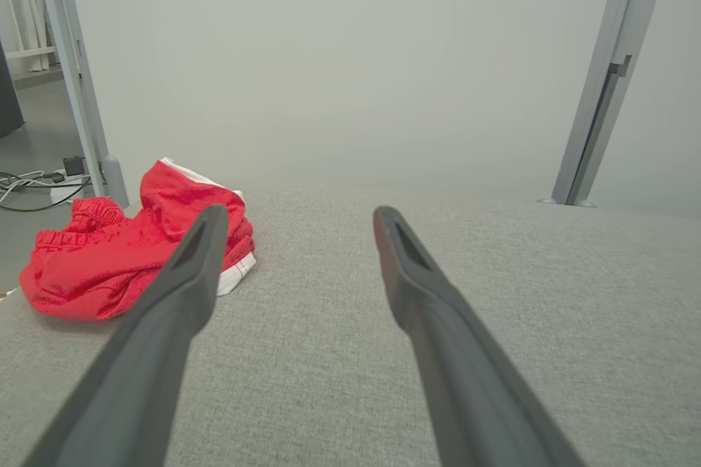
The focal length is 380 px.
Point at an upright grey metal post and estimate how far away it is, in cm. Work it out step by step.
Location: (600, 78)
Endpoints: (591, 55), (634, 67)
Span in pixels = sqrt((634 - 591)^2 + (67 - 55)^2) = 45 px
True span ≈ 7.2 cm
Distance = focal length * true span / span in pixels = 380 * 7.2 / 45 = 60.8 cm
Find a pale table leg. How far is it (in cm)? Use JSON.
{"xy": [71, 62], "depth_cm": 88.1}
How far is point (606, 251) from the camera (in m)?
0.34
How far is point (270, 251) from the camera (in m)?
0.35
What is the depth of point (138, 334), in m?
0.07
